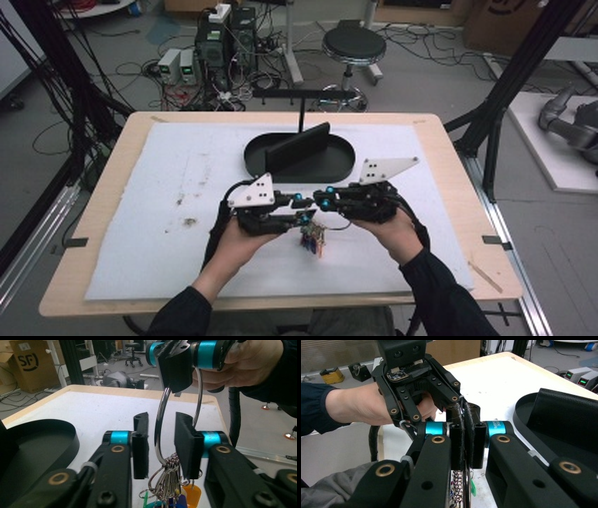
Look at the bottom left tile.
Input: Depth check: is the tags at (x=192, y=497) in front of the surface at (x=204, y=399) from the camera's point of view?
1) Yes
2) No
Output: 1) Yes
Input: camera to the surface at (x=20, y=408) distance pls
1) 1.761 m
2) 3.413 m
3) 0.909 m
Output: 1) 1.761 m
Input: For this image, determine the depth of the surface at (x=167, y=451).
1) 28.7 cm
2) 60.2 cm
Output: 1) 28.7 cm
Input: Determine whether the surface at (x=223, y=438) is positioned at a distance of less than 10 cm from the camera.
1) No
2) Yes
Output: 2) Yes
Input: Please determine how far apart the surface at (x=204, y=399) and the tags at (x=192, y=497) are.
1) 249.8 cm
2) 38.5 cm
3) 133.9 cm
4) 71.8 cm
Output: 2) 38.5 cm
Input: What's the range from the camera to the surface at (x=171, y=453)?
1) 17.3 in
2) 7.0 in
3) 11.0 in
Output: 3) 11.0 in
